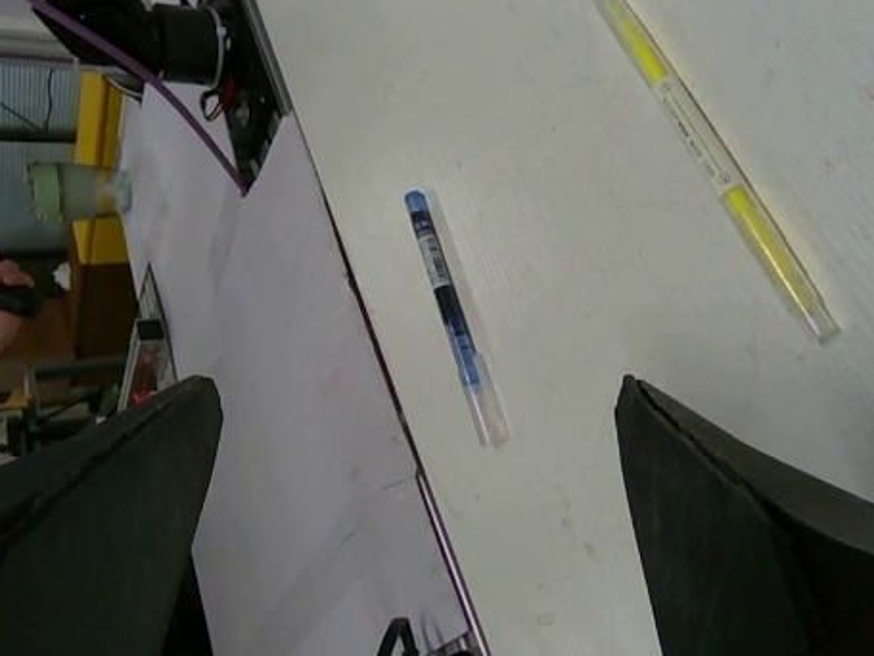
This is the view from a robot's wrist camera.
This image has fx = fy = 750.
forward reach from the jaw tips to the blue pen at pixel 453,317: 15.9 centimeters
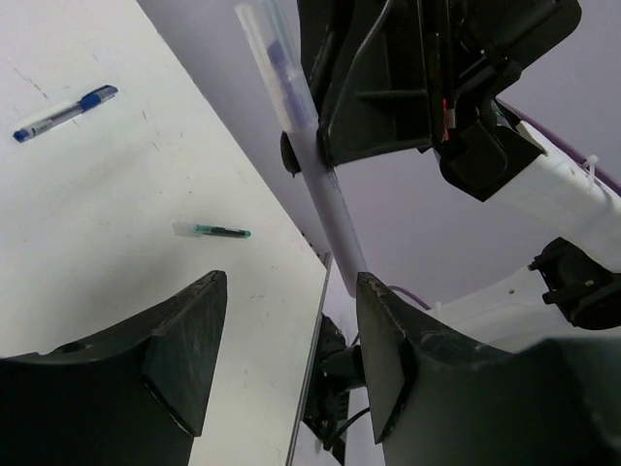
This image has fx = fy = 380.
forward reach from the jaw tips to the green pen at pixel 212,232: 23.6 centimeters
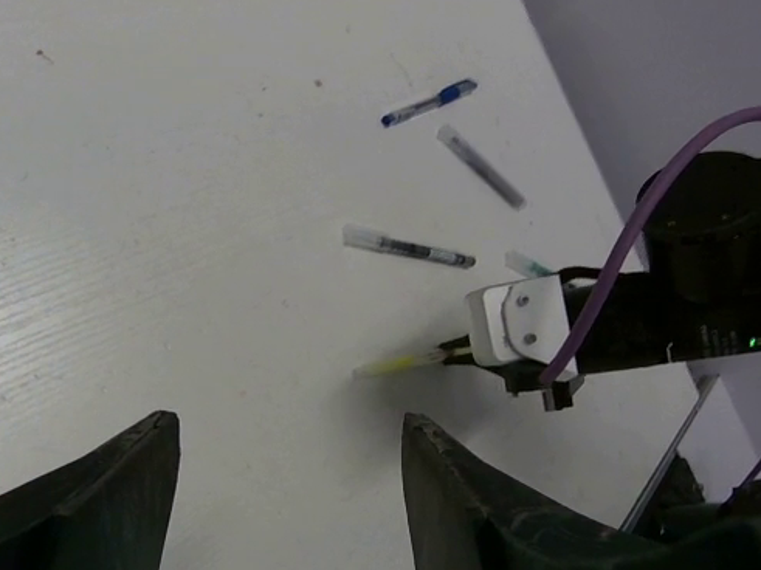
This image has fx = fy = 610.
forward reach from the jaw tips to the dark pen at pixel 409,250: 28.6 centimeters
